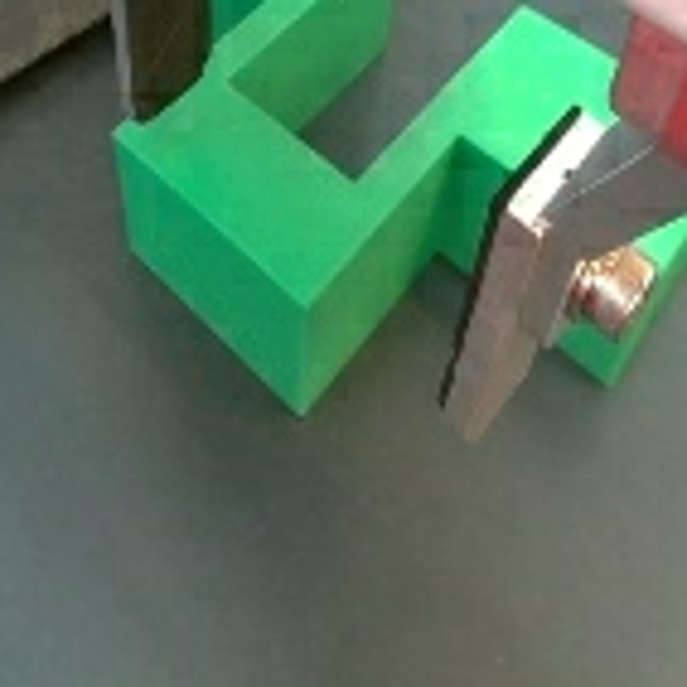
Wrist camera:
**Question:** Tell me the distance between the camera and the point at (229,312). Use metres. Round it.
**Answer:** It's about 0.18 m away.

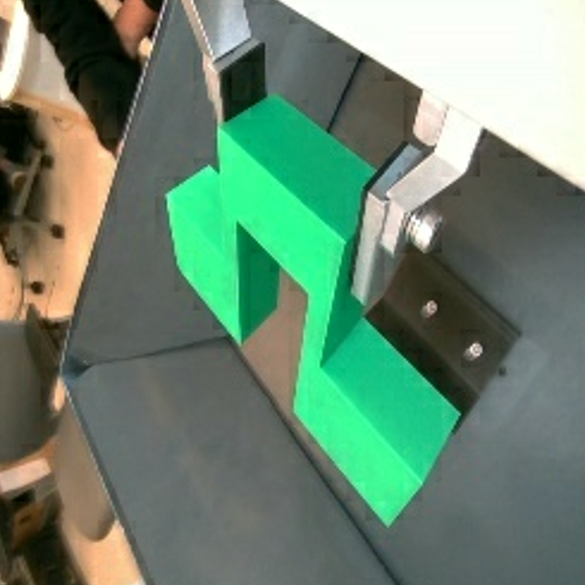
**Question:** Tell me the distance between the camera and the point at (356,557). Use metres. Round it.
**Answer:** It's about 0.41 m away.

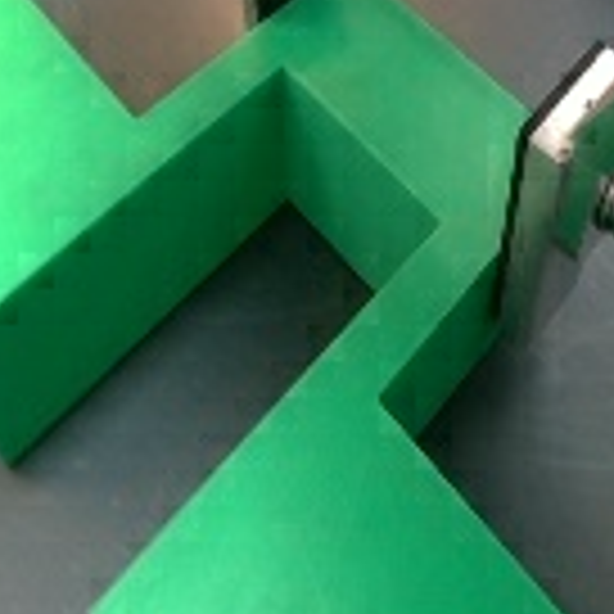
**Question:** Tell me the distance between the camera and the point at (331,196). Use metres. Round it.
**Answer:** It's about 0.15 m away.

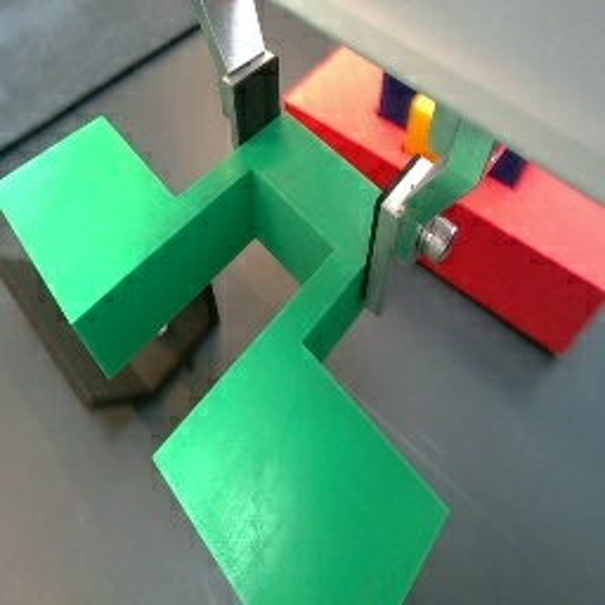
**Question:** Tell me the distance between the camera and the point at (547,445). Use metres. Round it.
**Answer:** It's about 0.21 m away.

